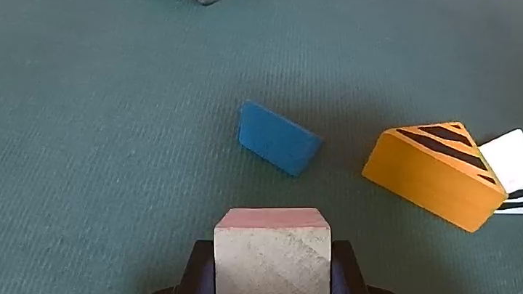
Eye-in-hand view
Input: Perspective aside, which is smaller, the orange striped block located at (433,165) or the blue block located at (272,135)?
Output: The blue block.
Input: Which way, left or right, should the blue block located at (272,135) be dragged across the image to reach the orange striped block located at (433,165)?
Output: Right.
